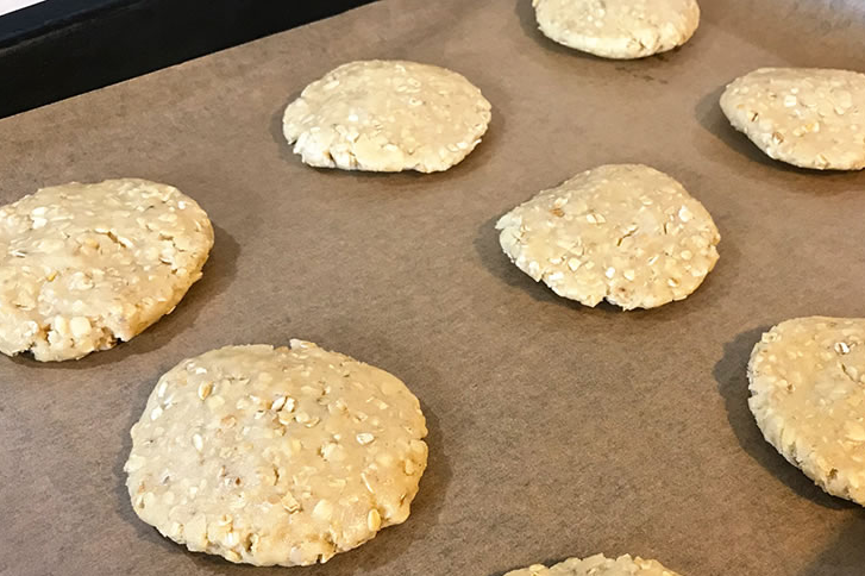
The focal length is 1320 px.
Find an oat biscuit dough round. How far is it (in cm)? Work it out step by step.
Pixel: (275, 452)
Edge pixels: (125, 463), (426, 445)
Size in pixels = √((426 - 125)² + (463 - 445)²) = 302 px
Actual size ≈ 7.3 cm
Depth = focal length × actual size / size in pixels = 1320 × 7.3 / 302 = 31.9 cm
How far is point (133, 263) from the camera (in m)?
0.36
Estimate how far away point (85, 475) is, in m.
0.32
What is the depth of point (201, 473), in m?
0.32
